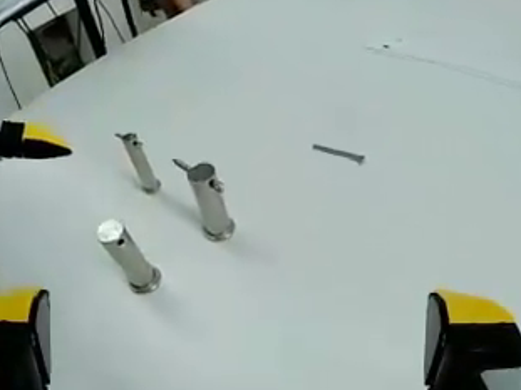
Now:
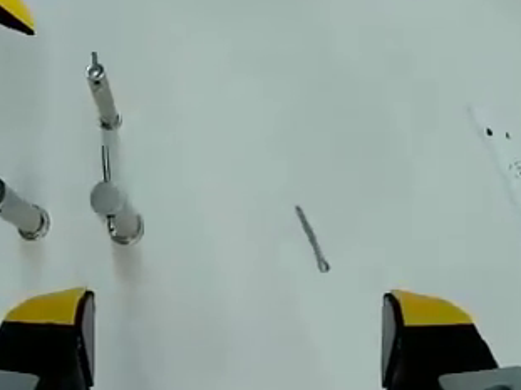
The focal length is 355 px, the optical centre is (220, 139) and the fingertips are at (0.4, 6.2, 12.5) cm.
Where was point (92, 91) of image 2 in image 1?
[130, 154]
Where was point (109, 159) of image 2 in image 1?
[170, 206]
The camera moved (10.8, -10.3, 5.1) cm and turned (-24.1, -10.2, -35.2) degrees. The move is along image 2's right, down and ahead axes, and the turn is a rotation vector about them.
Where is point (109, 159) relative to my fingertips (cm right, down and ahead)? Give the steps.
Same point in image 1: (170, 206)
Lens distortion: small
With the camera's turn undone = (170, 206) rotated by (24.1, 10.2, 35.2) degrees = (246, 41)
Disparity in x = 246 − 109 = 137 px
Pixels from centre = 246 − 220 = 26 px
Depth = (focal length × move right − pixels from centre × move ahead) / disparity = (355 × 10.8 − 26 × 5.1) / 137 = (3834 − 132.6) / 137 = 3701.4 / 137 = 27.0 cm
Right of the camera ≈ -8.8 cm
Down from the camera ≈ 1.6 cm
From the fingertips = (right, down, depth) − fingertips = (-8.8, 1.6, 27.0) − (0.4, 6.2, 12.5) = (-9.2, -4.6, 14.5) cm
Is that point where the fingertips would close? no
